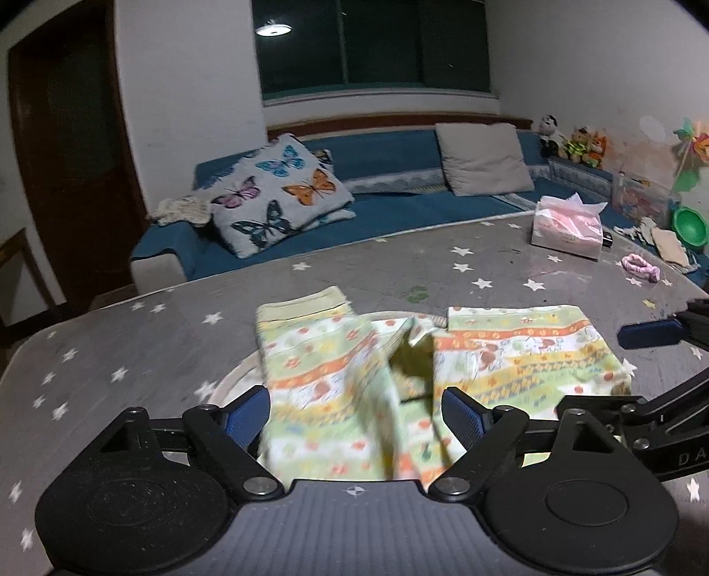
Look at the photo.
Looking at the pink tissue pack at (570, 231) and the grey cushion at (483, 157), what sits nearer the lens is the pink tissue pack.
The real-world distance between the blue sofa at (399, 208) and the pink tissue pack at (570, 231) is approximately 48.1in.
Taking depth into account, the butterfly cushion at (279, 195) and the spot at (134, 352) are 45.3in apart.
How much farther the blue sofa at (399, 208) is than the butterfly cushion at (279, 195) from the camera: 9.3in.
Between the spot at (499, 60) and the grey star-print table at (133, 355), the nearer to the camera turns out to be the grey star-print table at (133, 355).
